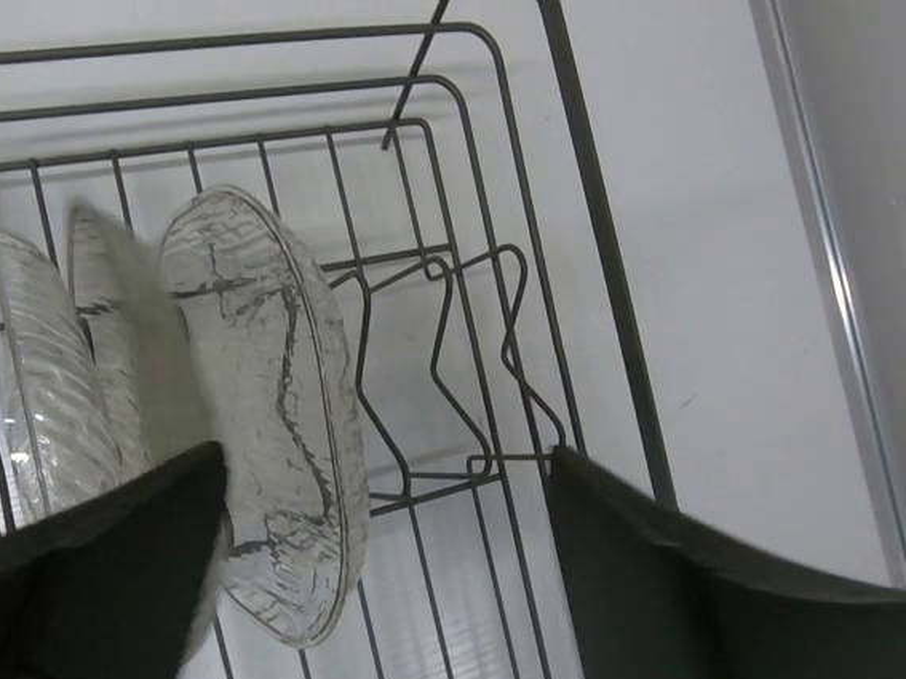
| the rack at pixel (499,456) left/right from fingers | right by 5.0 centimetres |
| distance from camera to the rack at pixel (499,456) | 30.8 centimetres |
